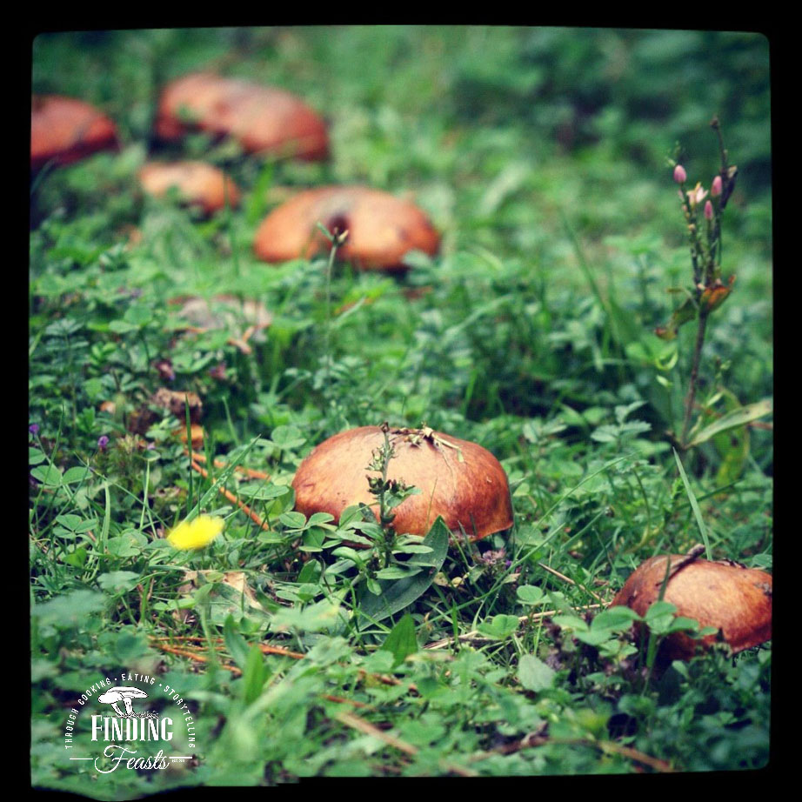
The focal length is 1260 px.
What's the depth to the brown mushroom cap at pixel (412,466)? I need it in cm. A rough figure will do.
Roughly 53 centimeters.
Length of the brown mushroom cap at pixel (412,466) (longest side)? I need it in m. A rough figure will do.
Roughly 0.09 meters.
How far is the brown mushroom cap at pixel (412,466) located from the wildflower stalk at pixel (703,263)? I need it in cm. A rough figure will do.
Roughly 17 centimeters.
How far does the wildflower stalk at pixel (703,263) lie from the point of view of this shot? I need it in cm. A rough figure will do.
Roughly 58 centimeters.
